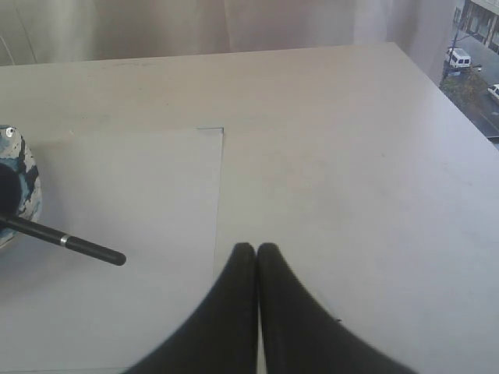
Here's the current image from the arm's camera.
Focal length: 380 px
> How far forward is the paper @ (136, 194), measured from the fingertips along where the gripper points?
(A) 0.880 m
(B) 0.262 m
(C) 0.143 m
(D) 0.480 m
(B) 0.262 m
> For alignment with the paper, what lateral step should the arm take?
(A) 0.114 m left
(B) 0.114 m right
(A) 0.114 m left
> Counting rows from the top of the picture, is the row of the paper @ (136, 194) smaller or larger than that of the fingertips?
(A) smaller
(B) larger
(A) smaller
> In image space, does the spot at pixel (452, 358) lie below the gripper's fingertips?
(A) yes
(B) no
(A) yes
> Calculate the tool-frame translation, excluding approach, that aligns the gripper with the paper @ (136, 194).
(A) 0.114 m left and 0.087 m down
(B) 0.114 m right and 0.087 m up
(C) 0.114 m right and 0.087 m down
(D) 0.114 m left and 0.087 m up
(A) 0.114 m left and 0.087 m down
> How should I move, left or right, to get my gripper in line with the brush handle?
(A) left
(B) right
(A) left
